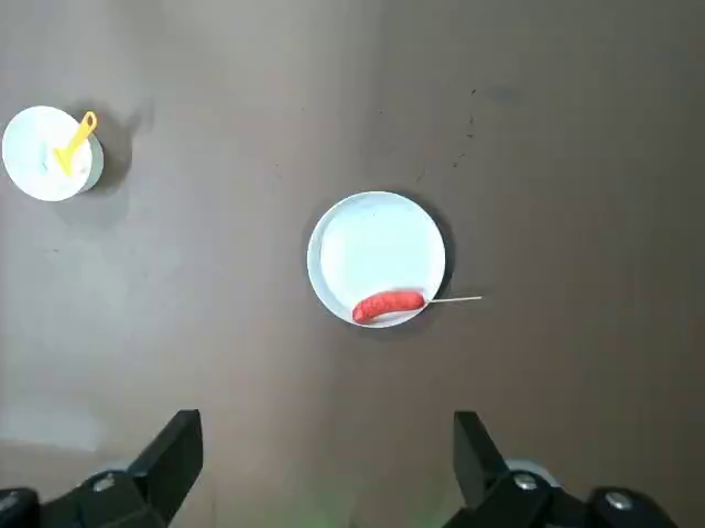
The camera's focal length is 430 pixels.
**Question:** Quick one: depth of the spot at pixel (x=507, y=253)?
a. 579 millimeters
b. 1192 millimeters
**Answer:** a. 579 millimeters

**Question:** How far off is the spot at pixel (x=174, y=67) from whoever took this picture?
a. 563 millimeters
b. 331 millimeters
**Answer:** a. 563 millimeters

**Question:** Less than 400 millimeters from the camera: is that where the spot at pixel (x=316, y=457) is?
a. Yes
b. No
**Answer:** b. No

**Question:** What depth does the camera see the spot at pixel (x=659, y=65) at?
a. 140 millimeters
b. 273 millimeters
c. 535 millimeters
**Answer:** c. 535 millimeters

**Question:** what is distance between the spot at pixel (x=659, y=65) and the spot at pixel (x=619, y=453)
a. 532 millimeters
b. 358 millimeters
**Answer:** a. 532 millimeters

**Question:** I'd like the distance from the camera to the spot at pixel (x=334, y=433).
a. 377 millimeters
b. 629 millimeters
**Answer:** b. 629 millimeters

